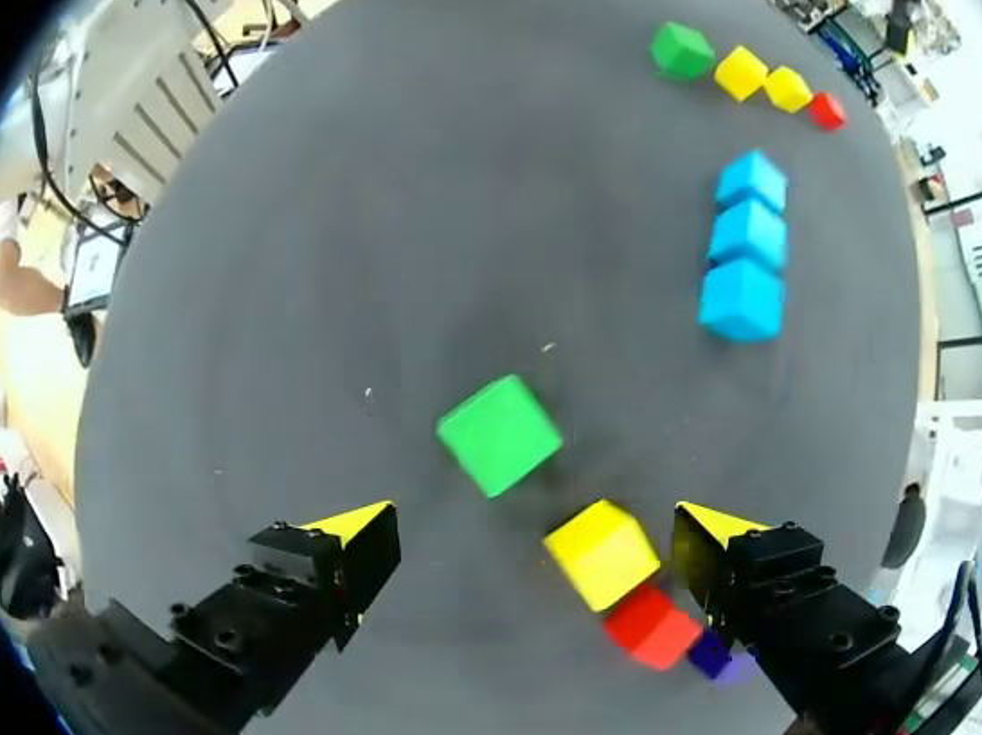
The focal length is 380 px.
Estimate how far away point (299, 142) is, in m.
0.13
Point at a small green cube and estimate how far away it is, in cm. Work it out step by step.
Location: (500, 433)
Endpoints: (459, 465), (540, 405)
Span in the image = √((540 − 459)² + (465 − 405)²) = 101 px
True span ≈ 3.3 cm
Depth = focal length × true span ÷ span in the image = 380 × 3.3 ÷ 101 = 12.4 cm
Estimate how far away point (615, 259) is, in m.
0.17
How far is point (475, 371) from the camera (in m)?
0.15
